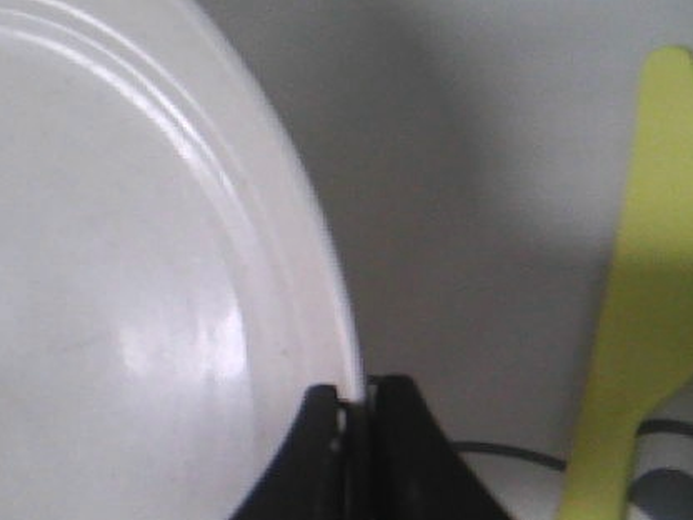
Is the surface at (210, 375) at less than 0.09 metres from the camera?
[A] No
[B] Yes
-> A
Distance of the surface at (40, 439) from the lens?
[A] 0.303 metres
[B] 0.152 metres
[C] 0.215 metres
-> B
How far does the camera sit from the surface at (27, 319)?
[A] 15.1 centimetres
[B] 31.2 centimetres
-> A
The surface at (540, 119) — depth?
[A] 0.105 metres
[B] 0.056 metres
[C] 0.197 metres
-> C
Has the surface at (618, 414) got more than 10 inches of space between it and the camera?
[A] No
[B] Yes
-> A
